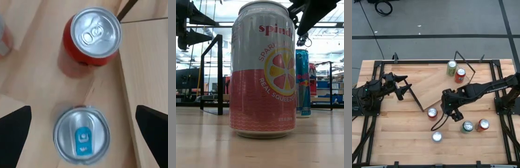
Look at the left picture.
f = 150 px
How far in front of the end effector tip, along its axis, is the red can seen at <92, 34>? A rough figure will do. Approx. 6 centimetres.
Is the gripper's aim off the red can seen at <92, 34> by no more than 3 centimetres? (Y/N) N
